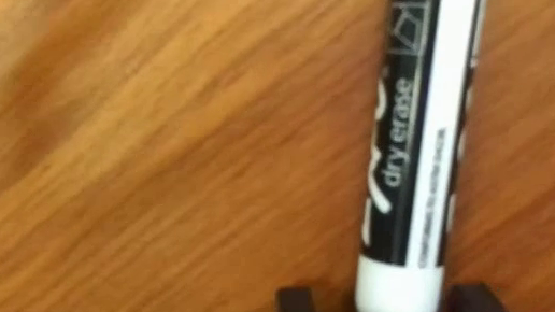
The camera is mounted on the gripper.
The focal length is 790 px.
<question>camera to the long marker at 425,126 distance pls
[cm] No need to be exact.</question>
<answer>16 centimetres.</answer>
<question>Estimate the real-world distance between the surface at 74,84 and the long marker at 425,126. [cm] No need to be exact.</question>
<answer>8 centimetres.</answer>
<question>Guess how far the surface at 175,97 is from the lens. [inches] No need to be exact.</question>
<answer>7 inches.</answer>
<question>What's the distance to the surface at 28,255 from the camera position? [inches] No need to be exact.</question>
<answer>7 inches.</answer>
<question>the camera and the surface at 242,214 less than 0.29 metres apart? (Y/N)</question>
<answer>Y.</answer>
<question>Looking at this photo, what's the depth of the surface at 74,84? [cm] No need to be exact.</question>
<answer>17 centimetres.</answer>
